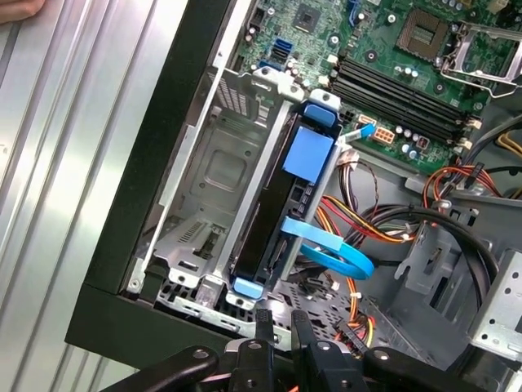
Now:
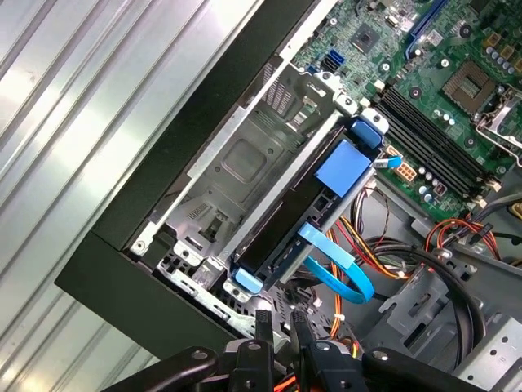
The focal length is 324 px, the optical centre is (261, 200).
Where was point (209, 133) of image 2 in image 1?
[167, 159]
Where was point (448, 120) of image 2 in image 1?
[410, 73]
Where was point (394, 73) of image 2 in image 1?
[345, 43]
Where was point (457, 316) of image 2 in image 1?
[470, 264]
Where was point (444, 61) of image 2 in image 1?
[390, 17]
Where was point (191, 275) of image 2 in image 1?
[194, 297]
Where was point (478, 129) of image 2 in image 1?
[443, 73]
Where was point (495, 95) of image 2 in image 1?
[451, 35]
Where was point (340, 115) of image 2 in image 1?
[291, 104]
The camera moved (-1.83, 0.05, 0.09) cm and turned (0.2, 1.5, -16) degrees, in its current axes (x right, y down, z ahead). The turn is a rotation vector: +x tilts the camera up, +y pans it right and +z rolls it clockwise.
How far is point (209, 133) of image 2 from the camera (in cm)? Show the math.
Same point in image 1: (167, 159)
Lens distortion: small
Without the rotation = (167, 159) rotated by (-0.2, -1.5, 16) degrees = (173, 134)
Disparity in x = 173 - 209 = -36 px
Pixels from centre = 173 - 261 = -88 px
Depth = (focal length * move right - pixels from centre * move ahead) / disparity = (324 * (-1.83) - (-88) * 0.09) / (-36) = (-592.92 - (-7.92)) / (-36) = -585 / (-36) = 16.2 cm
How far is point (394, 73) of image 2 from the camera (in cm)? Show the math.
Same point in image 1: (345, 43)
Lens distortion: small
Without the rotation = (345, 43) rotated by (-0.2, -1.5, 16) degrees = (375, 73)
Disparity in x = 375 - 394 = -19 px
Pixels from centre = 375 - 261 = 114 px
Depth = (focal length * move right - pixels from centre * move ahead) / disparity = (324 * (-1.83) - 114 * 0.09) / (-19) = (-592.92 - 10.26) / (-19) = -603.18 / (-19) = 31.7 cm
